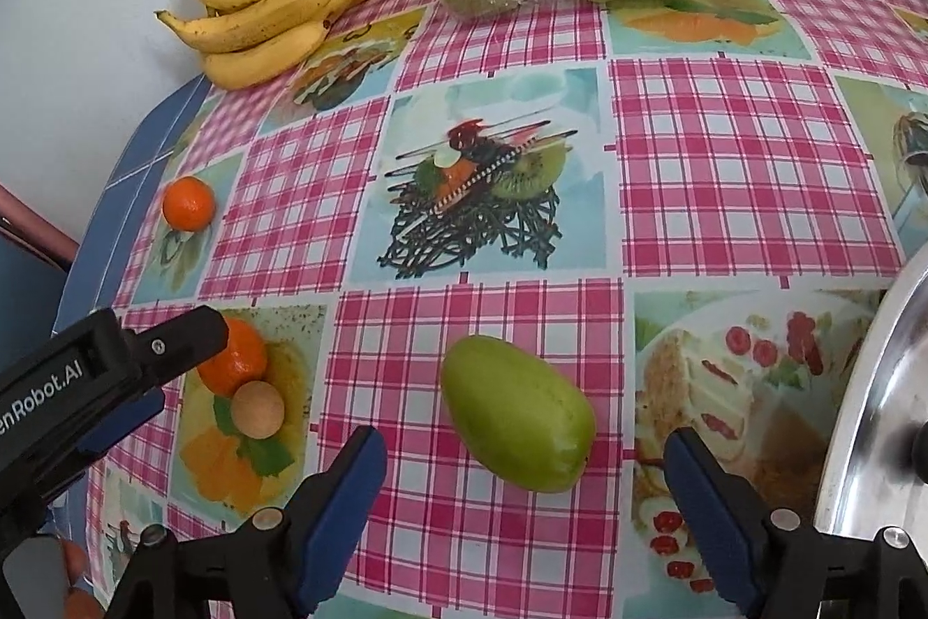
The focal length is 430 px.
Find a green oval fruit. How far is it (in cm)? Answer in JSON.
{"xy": [517, 411], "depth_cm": 11.3}
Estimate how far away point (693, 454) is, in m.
0.09
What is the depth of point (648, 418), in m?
0.14
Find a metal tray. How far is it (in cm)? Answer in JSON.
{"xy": [864, 398], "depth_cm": 8.9}
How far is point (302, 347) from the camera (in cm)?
17.8
